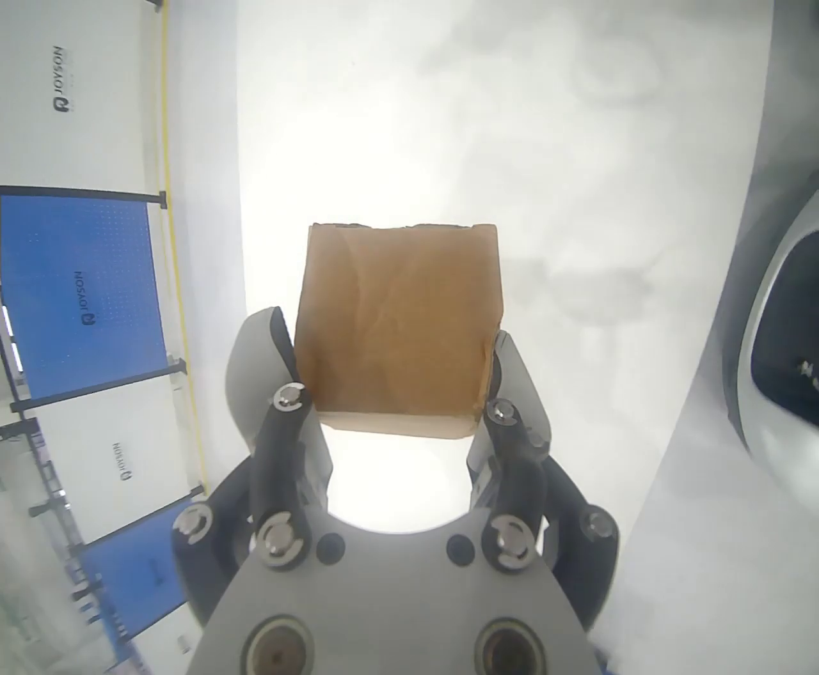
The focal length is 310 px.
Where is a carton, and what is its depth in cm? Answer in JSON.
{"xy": [400, 333], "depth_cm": 12.0}
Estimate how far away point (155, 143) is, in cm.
227.6
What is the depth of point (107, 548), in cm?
276.9
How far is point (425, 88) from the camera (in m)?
0.276
